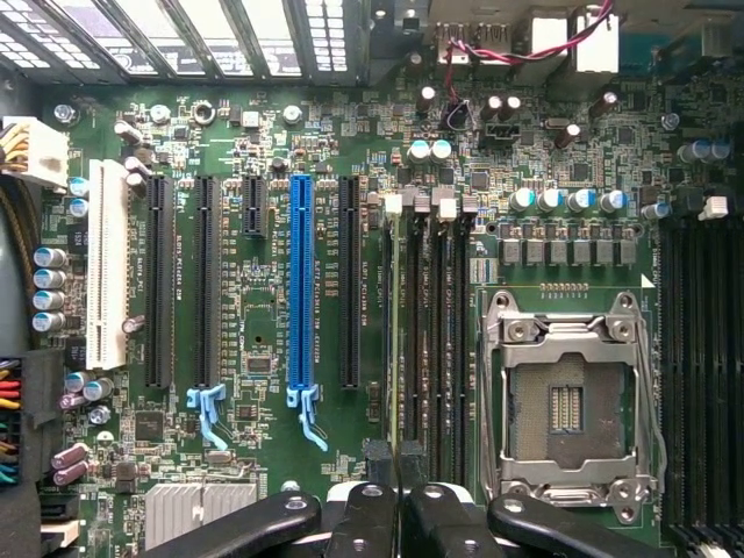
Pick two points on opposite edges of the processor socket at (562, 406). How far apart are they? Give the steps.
Physical span: about 7.8 cm
Edges: (481, 406), (652, 408)
Span in pixels = sqrt((652 - 481)^2 + (408 - 406)^2) = 171 px
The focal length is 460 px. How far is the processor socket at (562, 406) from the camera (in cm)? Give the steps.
Depth = focal length * physical span / span in pixels = 460 * 7.8 / 171 = 21.0 cm
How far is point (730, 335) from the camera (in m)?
0.204
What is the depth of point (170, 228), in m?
0.198
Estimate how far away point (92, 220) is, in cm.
18.6
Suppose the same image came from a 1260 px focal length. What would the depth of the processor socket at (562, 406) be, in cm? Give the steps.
Depth = focal length * physical span / span in pixels = 1260 * 7.8 / 171 = 57.5 cm
